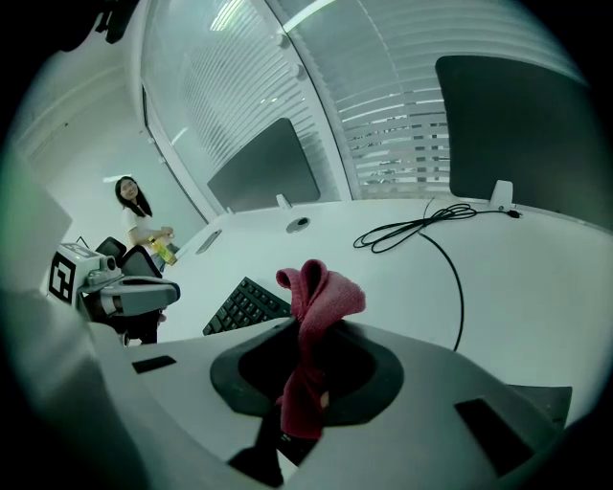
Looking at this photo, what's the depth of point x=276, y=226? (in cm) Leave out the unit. 42.7
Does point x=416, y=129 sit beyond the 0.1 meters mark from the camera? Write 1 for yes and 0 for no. 1
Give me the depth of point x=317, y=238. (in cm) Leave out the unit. 29.6
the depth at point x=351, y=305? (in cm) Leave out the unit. 9.0
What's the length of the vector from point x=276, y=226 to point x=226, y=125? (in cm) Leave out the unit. 48.1
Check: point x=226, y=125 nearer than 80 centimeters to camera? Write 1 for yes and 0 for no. 1
